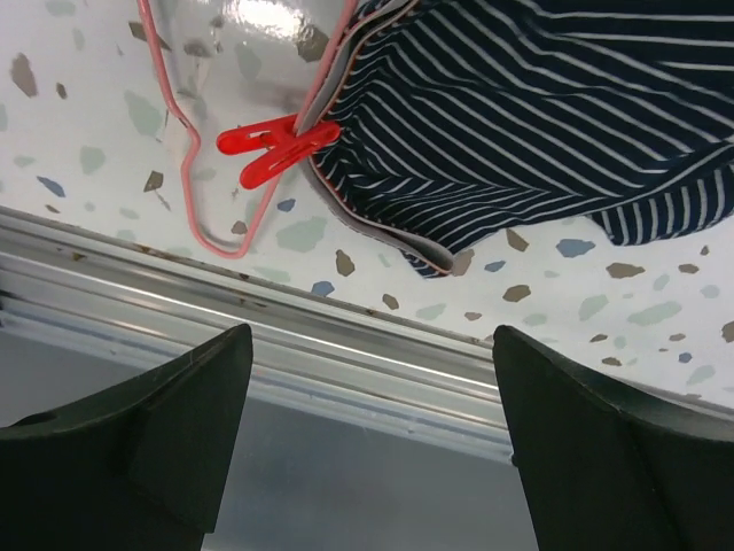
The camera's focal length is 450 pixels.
With 0.035 m more along my pointing direction, would I still be short of the red clip located at (273,134)? Answer yes or no. yes
Is the arm lined up on the red clip located at (273,134), give or take 0.02 m? Answer yes or no. no
